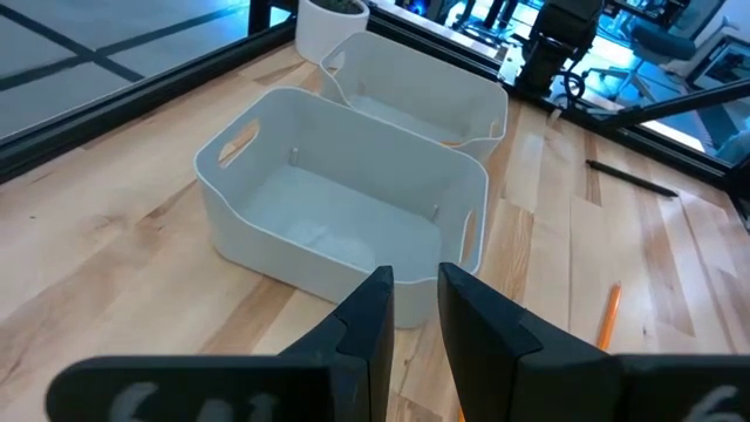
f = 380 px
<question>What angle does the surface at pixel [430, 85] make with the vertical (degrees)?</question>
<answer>5 deg.</answer>
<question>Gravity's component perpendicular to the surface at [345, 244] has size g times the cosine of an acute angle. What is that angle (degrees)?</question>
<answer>3 deg.</answer>
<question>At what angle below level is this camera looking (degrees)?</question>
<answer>44 deg.</answer>
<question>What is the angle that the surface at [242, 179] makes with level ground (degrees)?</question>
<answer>82 deg.</answer>
